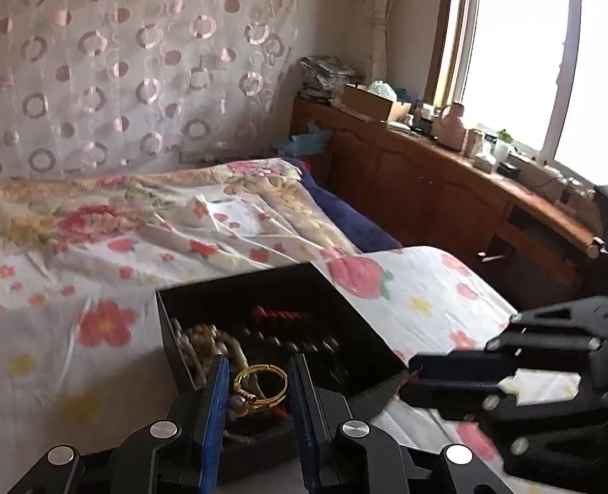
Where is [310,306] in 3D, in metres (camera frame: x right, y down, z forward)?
(0.005, 0.048, 0.271)

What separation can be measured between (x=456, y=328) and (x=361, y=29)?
7.259 ft

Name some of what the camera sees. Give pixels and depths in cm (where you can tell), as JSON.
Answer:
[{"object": "bed", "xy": [48, 345], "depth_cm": 20.8}, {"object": "bright window", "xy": [592, 69]}, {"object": "long wooden cabinet", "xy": [425, 179], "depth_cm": 146.9}]

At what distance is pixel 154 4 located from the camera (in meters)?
1.338

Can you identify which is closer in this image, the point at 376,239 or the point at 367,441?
the point at 367,441

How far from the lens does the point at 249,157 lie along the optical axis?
2110mm

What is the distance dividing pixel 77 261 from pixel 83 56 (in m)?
1.331

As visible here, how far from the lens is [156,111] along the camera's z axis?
1.685m

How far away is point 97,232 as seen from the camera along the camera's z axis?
0.813 m

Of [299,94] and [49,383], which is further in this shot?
[299,94]

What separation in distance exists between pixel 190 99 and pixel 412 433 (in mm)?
1971

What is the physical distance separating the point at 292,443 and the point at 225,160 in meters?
2.049

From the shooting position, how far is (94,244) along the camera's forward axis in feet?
2.447

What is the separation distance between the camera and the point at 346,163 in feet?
6.148

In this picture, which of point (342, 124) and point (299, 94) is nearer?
point (342, 124)

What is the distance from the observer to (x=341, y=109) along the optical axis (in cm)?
184.9

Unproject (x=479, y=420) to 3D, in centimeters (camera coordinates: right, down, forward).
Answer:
(8.2, 7.5, 12.5)

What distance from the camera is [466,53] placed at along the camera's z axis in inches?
63.50
